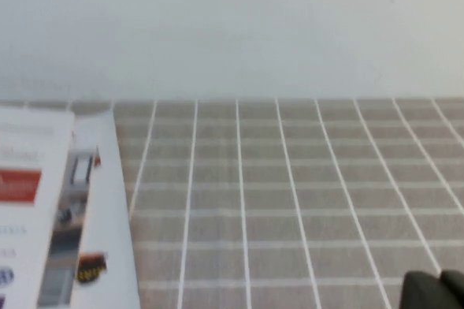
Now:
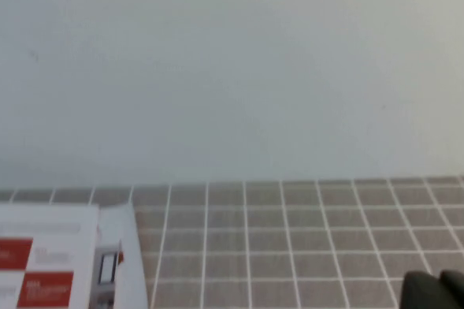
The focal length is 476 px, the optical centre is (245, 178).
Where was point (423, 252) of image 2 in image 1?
[435, 165]
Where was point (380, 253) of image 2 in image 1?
[387, 165]
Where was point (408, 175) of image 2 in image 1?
[416, 96]
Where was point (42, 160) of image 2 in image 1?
[13, 68]
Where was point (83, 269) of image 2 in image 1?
[53, 167]
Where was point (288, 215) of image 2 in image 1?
[286, 131]
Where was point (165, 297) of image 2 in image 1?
[146, 200]
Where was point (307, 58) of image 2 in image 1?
out of view
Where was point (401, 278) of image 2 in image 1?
[412, 187]
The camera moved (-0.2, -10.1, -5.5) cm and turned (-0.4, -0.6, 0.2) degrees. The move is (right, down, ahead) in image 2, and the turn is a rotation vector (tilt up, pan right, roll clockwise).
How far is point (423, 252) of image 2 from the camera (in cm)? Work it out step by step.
Match in image 1: (435, 165)
Lens distortion: small
Corrected for the turn = (435, 165) rotated by (0.4, 0.6, -0.2) degrees = (441, 161)
Shift in y = 161 - 252 = -91 px
Pixels from centre = 161 - 178 = -17 px
Depth = (focal length * move down - pixels from centre * move ahead) / shift = (476 * (-10.1) - (-17) * (-5.5)) / (-91) = (-4807.6 - 93.5) / (-91) = -4901.1 / (-91) = 53.9 cm
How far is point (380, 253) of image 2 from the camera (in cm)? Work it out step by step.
Match in image 1: (387, 165)
Lens distortion: small
Corrected for the turn = (387, 165) rotated by (0.4, 0.6, -0.2) degrees = (392, 161)
Shift in y = 161 - 253 = -92 px
Pixels from centre = 161 - 178 = -17 px
Depth = (focal length * move down - pixels from centre * move ahead) / shift = (476 * (-10.1) - (-17) * (-5.5)) / (-92) = (-4807.6 - 93.5) / (-92) = -4901.1 / (-92) = 53.3 cm
